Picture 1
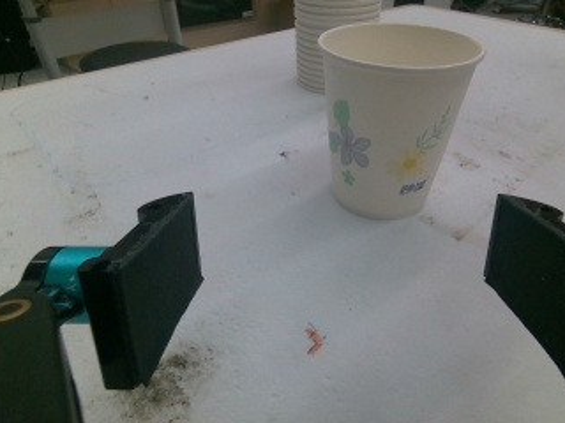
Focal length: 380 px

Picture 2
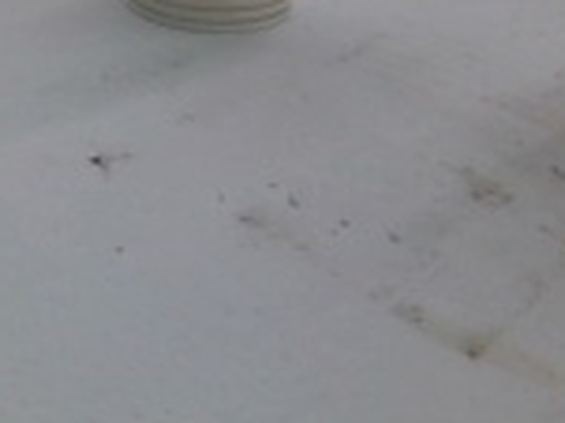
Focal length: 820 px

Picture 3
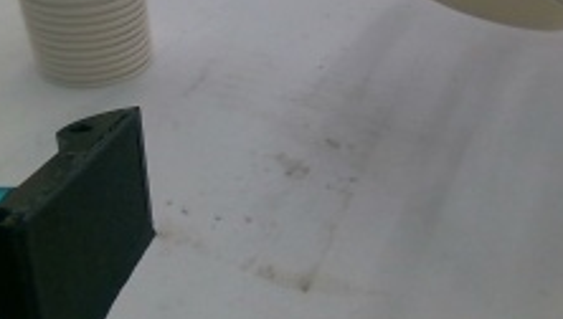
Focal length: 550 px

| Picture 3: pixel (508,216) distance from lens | 268 mm |
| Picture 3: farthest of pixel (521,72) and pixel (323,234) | pixel (521,72) |
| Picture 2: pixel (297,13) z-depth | 363 mm |
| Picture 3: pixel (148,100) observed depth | 333 mm |
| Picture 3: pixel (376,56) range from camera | 386 mm |
